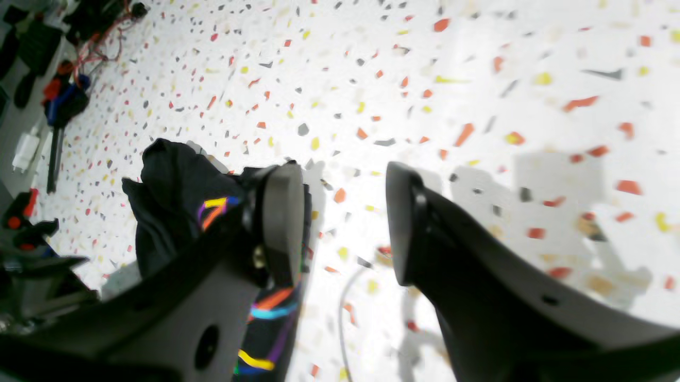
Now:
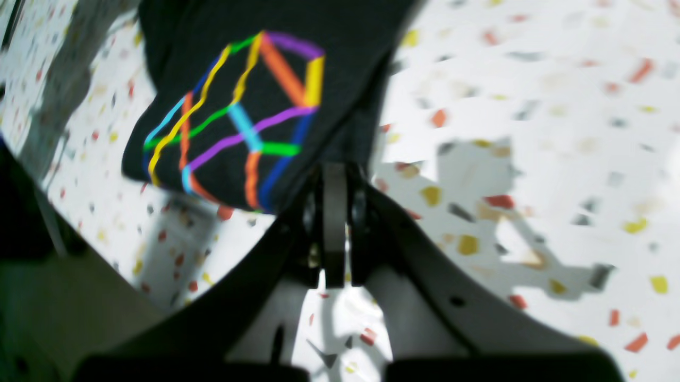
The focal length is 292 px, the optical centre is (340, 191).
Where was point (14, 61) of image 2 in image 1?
[65, 200]
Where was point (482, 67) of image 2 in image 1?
[359, 155]
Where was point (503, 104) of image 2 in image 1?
[376, 179]
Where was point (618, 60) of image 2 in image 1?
[442, 135]
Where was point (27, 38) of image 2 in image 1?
[74, 182]
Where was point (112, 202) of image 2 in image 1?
hidden
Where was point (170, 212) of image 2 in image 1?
hidden
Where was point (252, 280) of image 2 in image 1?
on the gripper
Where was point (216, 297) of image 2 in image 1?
on the gripper
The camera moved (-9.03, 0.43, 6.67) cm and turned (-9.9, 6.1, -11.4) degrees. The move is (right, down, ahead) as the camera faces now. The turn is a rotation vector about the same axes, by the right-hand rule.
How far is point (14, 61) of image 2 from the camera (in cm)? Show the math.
Same point in image 1: (65, 200)
Lens distortion: too large to triangulate
Estimated depth ~ 37.2 cm
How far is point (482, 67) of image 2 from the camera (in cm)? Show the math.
Same point in image 1: (359, 155)
Lens distortion: small
Without the rotation = (359, 155) rotated by (9.9, -6.1, 11.4) degrees = (340, 104)
Disparity in x = 340 - 482 = -142 px
Pixels from centre = 340 - 340 = 0 px
Depth = (focal length * move right - pixels from centre * move ahead) / disparity = (292 * (-9.03) - 0 * 6.67) / (-142) = (-2636.76 - 0) / (-142) = -2636.76 / (-142) = 18.6 cm
